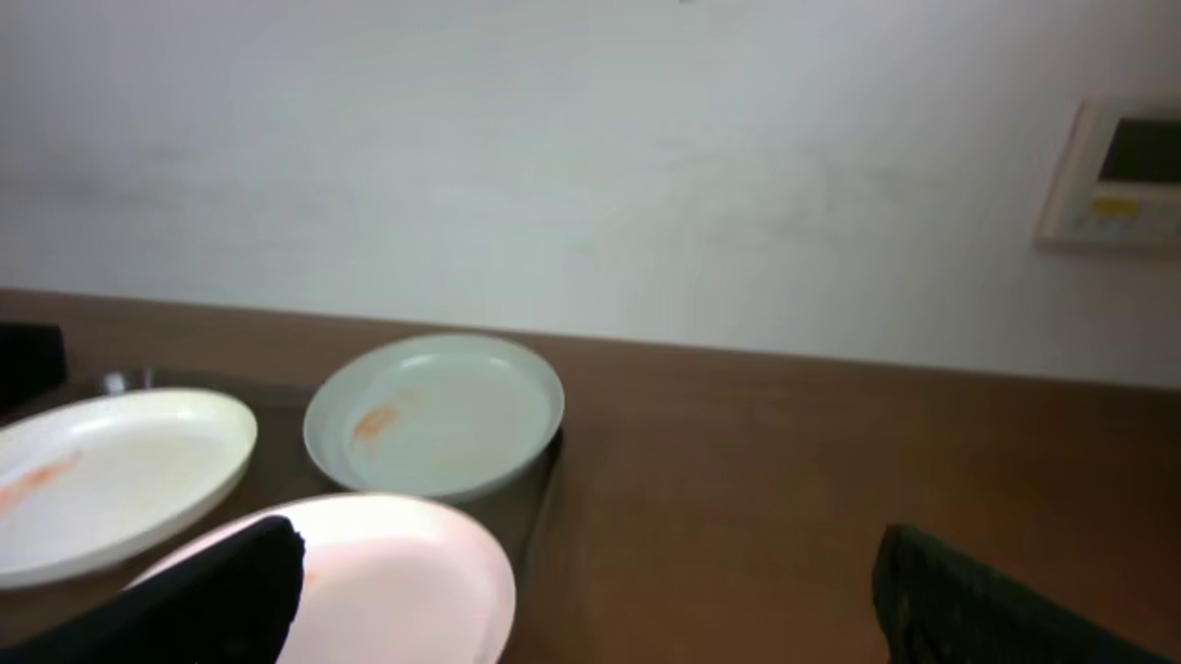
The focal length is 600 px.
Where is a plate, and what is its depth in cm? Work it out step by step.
Pixel: (432, 421)
Opposite edges: (315, 398), (554, 431)
Span in the image = √((554 − 315)² + (431 − 398)²) = 241 px
Actual span ≈ 18.8 cm
Distance = focal length × actual span ÷ span in the image = 600 × 18.8 ÷ 241 = 46.8 cm
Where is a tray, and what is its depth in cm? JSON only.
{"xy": [281, 480], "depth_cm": 41.0}
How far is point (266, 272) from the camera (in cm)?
67.9
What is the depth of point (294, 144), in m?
0.615
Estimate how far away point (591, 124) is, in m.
0.565
